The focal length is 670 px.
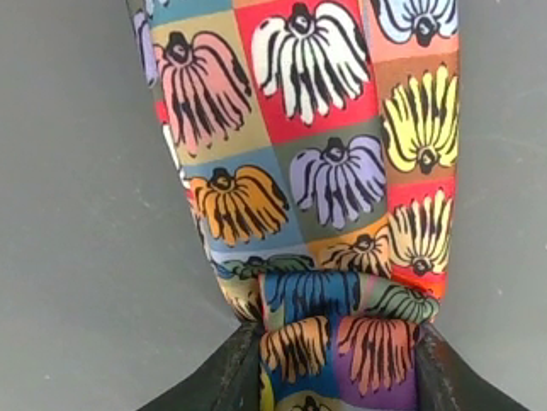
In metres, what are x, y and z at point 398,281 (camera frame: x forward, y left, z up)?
(0.131, -0.025, -0.015)

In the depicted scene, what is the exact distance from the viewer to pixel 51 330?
156 mm

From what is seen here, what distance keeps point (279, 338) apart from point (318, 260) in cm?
1.7

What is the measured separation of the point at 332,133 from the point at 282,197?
0.050ft

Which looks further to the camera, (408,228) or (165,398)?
(408,228)

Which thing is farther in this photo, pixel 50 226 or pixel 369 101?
pixel 50 226

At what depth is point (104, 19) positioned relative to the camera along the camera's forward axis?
123mm

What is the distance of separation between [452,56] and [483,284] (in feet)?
0.170

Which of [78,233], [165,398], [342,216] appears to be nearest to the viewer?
[165,398]

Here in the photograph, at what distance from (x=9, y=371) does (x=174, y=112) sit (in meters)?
0.087

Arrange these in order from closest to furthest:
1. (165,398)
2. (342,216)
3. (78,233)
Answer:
(165,398) → (342,216) → (78,233)

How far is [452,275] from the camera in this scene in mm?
140

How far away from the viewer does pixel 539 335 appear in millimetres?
145

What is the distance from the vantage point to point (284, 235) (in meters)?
0.126

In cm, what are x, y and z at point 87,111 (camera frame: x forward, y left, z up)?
(13.1, 3.5, 1.8)

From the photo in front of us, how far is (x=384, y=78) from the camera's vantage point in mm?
115

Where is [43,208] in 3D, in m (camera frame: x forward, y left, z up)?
(0.142, 0.047, -0.001)

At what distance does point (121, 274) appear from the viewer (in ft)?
0.483

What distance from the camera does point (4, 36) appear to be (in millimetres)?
126

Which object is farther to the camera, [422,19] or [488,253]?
[488,253]

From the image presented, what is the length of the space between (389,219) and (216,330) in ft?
0.168

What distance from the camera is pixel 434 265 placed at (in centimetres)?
13.1

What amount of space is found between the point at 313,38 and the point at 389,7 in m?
0.014
